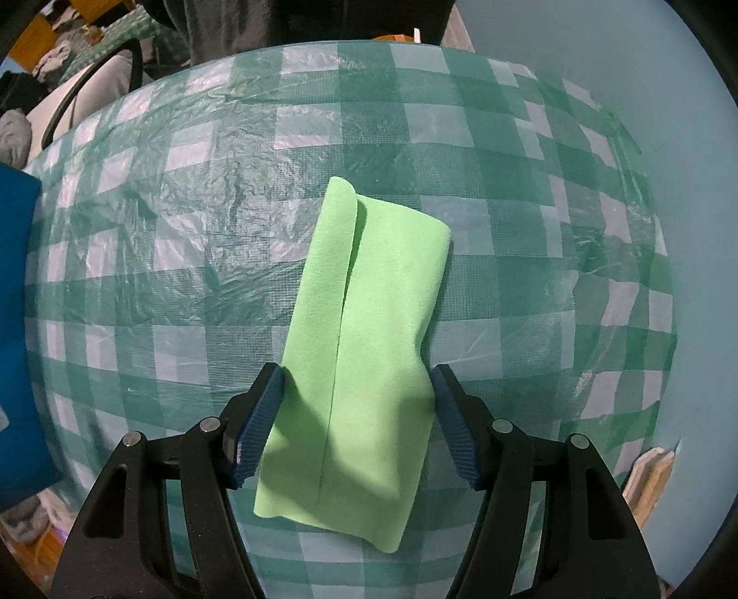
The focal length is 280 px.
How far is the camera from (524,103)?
0.425 feet

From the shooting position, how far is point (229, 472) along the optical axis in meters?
0.06

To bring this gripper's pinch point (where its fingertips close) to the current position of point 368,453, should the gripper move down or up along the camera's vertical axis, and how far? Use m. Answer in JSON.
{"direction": "down", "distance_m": 0.032}

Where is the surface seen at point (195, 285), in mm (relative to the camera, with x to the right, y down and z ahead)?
(-80, -7, 124)

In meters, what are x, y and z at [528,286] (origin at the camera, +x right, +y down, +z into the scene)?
(0.086, -0.006, 0.124)

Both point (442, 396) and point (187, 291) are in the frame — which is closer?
point (442, 396)

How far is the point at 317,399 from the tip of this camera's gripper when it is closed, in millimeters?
23

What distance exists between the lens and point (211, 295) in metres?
0.12

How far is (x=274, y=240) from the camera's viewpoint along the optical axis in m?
0.13

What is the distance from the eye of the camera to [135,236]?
0.12 meters

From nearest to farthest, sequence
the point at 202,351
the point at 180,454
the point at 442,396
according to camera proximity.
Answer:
1. the point at 180,454
2. the point at 442,396
3. the point at 202,351

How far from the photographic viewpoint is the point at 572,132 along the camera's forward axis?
0.13 meters

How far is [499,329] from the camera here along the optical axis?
0.404 feet

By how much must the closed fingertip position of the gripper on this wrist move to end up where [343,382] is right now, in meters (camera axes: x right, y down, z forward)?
(-0.007, -0.001, -0.012)

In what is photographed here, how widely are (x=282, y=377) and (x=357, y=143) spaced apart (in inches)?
4.58

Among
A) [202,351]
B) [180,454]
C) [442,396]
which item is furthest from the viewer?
[202,351]

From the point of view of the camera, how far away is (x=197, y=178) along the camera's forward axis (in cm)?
12.7

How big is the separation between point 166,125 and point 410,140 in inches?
6.08

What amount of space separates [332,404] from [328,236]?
7.3cm

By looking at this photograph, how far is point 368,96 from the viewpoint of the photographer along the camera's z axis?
12.9 cm

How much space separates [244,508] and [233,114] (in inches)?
8.88

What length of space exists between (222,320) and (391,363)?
0.08 m

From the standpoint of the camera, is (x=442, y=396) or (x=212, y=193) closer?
(x=442, y=396)

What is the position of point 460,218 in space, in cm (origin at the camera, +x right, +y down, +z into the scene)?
(4.9, -3.9, 12.6)

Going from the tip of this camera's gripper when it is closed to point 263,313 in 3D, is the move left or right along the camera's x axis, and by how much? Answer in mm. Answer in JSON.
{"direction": "left", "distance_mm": 44}

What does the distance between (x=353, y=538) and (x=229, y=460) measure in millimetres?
110

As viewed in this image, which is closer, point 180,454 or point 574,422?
point 180,454
